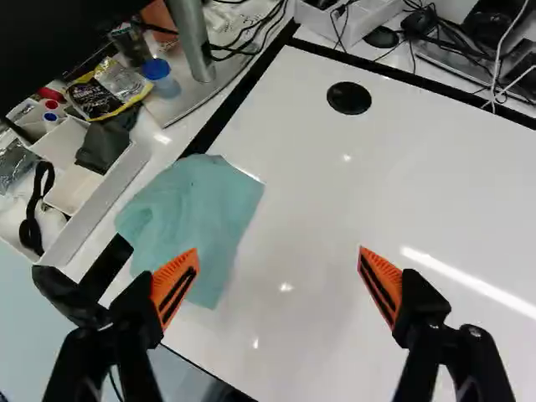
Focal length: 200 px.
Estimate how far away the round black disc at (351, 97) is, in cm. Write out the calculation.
True span ~ 8.5 cm
Edge pixels: (327, 97), (370, 97)
Span in pixels = 370 - 327 = 43 px
Depth = focal length * true span / span in pixels = 200 * 8.5 / 43 = 39.5 cm
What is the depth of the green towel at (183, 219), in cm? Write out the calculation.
True span ~ 14.4 cm
Edge pixels: (134, 197), (238, 243)
Span in pixels = sqrt((238 - 134)**2 + (243 - 197)**2) = 114 px
Depth = focal length * true span / span in pixels = 200 * 14.4 / 114 = 25.3 cm
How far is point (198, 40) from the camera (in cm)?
37.8
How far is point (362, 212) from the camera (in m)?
0.295
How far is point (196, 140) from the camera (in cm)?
40.5
